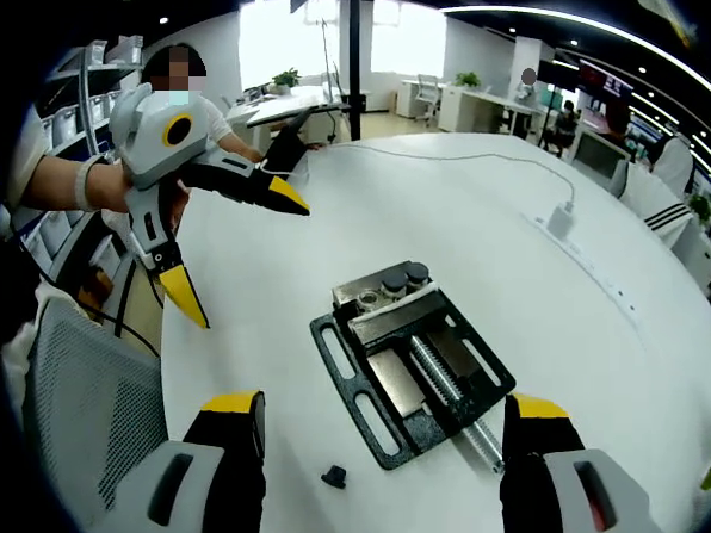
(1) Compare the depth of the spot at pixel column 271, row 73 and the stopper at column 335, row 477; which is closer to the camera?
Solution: the stopper at column 335, row 477
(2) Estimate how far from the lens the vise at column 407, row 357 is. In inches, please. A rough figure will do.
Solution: 7 inches
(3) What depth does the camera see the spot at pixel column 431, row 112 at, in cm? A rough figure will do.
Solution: 346 centimetres
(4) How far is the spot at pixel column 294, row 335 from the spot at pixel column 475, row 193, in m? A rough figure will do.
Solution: 0.39 metres
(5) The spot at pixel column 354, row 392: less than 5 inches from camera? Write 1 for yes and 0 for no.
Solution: 0
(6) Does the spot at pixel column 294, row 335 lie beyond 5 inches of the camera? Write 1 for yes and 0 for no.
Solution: 1
